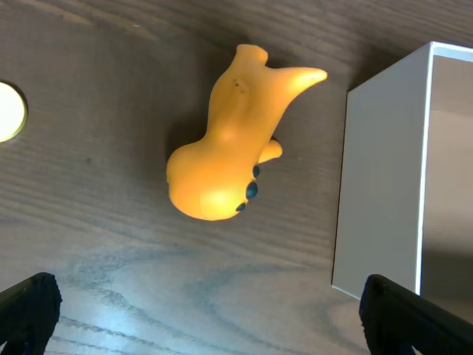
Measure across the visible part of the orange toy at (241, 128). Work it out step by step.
Actual size ~ 12.8 cm
Endpoints: (189, 215), (278, 69)
Apparent size = sqrt((278 - 189)**2 + (215 - 69)**2) = 171 px
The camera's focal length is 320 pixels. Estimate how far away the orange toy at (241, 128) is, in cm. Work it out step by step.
Distance from the camera = focal length * actual size / apparent size = 320 * 12.8 / 171 = 24.0 cm
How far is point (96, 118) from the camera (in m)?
0.278
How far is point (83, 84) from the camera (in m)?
0.279
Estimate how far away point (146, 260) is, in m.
0.273
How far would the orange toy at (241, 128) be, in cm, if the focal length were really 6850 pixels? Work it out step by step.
Distance from the camera = focal length * actual size / apparent size = 6850 * 12.8 / 171 = 512.7 cm
